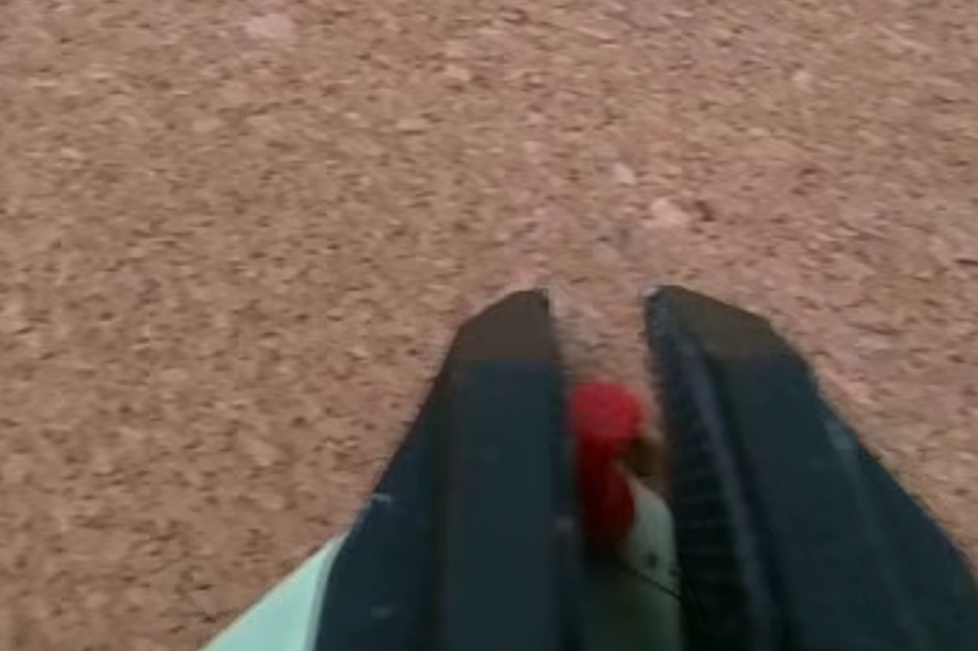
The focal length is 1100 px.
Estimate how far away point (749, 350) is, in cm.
8.4
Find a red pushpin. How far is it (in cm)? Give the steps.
Location: (605, 408)
Edges: (606, 380), (606, 547)
Size in the image = 547 - 380 = 167 px
True size ≈ 1.4 cm
Distance from the camera = focal length · true size / size in the image = 1100 · 1.4 / 167 = 9.2 cm
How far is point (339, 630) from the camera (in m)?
0.062
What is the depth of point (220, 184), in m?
0.118
